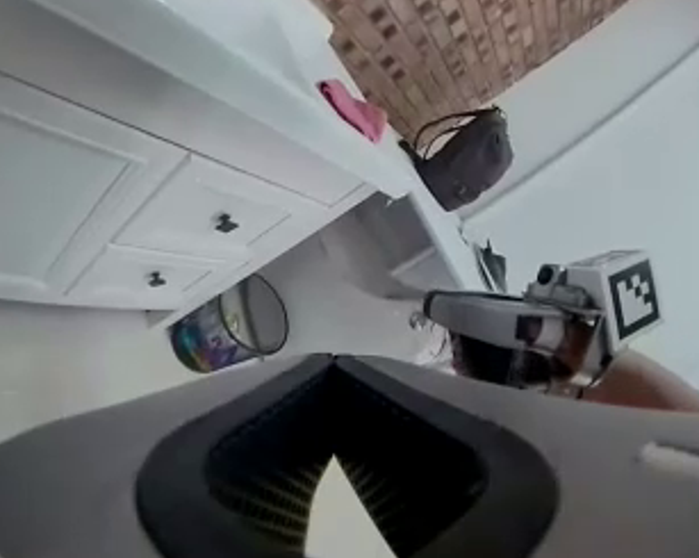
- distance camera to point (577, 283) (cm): 26.7
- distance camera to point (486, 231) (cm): 141.4
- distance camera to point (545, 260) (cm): 131.6
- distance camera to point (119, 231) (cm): 44.1
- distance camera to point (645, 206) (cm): 111.6
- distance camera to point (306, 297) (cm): 109.3
